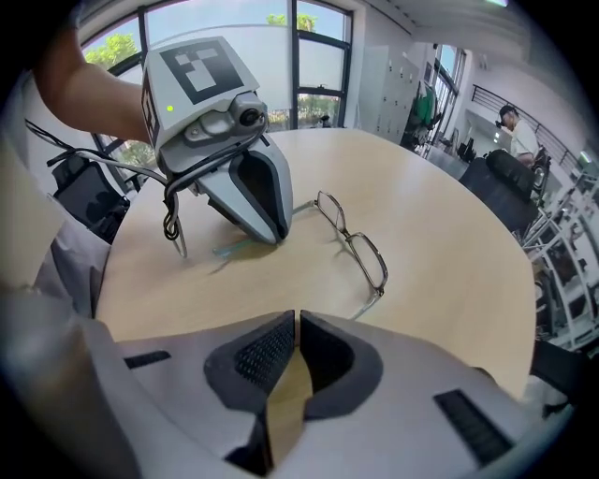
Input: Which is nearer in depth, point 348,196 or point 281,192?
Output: point 281,192
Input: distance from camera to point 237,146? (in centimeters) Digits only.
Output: 11.0
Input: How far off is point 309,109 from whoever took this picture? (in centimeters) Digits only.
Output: 166.4
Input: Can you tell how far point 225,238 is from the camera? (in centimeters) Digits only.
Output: 17.0
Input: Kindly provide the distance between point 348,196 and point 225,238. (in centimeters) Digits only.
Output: 19.9
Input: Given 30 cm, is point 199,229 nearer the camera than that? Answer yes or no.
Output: yes
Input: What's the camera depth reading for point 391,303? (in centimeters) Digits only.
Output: 12.0
